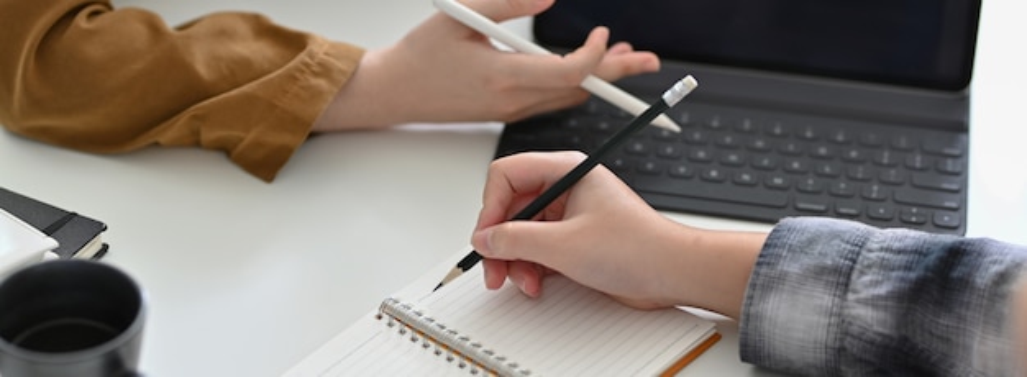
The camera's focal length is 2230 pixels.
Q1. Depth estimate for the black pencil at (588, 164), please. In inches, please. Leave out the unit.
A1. 47.3

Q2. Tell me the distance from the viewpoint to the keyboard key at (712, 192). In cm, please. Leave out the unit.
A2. 130.5

